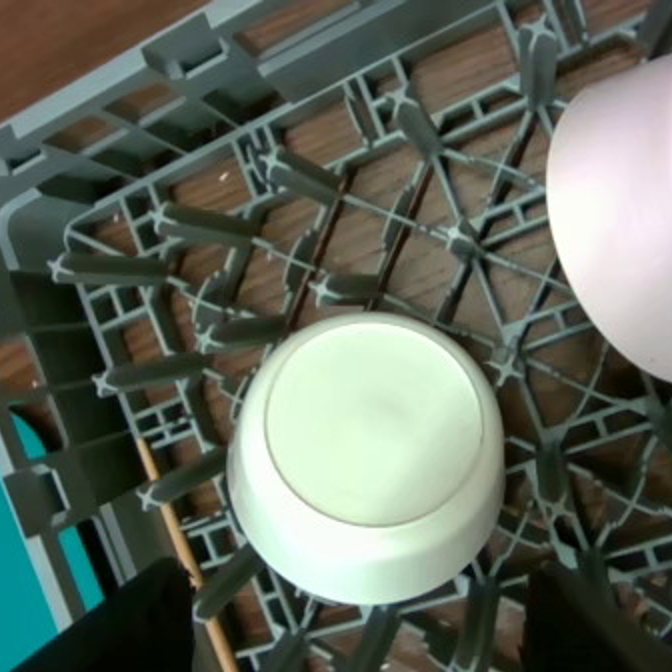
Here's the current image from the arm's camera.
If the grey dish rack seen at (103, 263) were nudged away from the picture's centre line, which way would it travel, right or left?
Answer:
Left.
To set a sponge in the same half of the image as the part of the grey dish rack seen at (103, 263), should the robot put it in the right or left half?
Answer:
Left.
